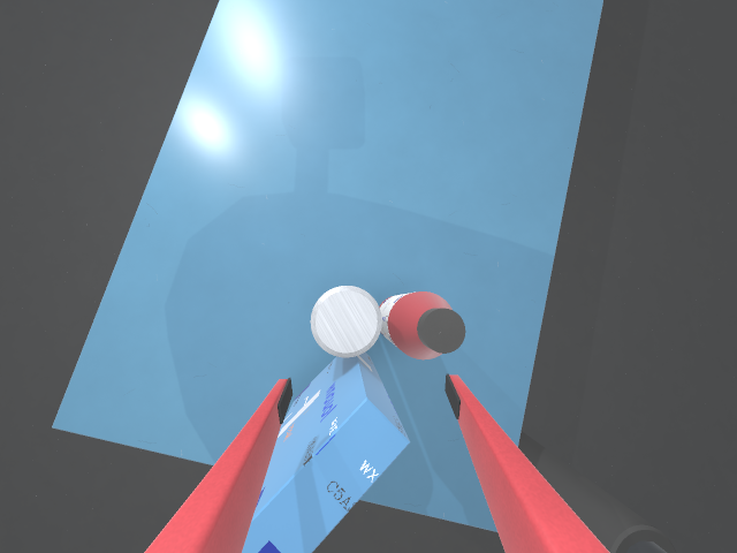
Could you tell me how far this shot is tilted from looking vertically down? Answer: Around 8 deg
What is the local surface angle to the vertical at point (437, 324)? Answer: Around 90 deg
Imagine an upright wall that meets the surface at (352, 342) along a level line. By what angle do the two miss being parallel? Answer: Around 90 deg
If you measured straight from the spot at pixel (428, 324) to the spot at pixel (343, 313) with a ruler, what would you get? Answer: Around 6.1 cm
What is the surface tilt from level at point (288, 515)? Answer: Around 0 deg
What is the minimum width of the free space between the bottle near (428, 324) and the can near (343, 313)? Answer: Around 1.0 cm
